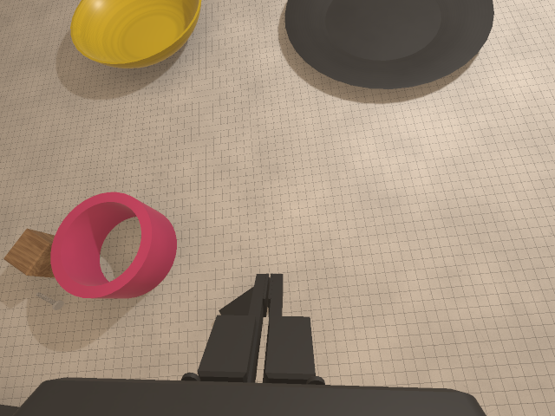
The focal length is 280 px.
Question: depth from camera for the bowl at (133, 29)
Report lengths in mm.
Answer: 393mm.

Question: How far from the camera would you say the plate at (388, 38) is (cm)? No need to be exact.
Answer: 34cm.

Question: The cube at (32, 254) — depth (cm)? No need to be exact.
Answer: 27cm.

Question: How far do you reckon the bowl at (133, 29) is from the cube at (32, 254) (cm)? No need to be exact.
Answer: 33cm.

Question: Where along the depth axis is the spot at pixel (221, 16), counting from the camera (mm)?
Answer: 386mm.

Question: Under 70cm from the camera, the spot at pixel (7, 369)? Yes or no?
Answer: Yes.

